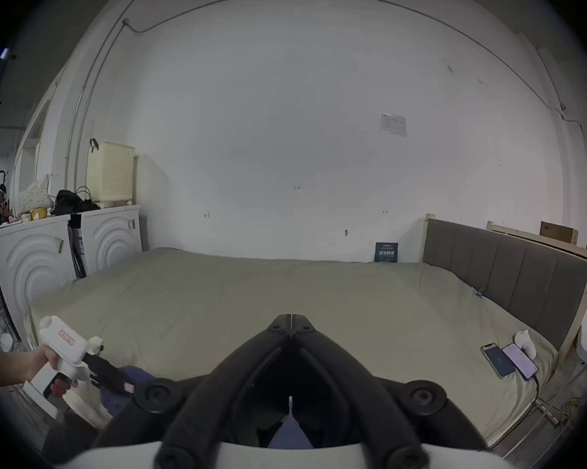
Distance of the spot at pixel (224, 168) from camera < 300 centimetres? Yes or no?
Yes.
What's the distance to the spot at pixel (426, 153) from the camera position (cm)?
111 centimetres.
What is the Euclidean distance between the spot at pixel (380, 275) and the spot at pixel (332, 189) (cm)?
61 centimetres.
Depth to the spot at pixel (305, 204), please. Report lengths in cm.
123 centimetres.
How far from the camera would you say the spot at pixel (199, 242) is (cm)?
132 centimetres.
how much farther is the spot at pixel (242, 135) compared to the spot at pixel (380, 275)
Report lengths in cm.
23 centimetres.
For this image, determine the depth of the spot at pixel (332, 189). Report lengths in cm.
120 centimetres.
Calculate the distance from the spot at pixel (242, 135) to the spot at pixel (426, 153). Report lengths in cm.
132 centimetres.
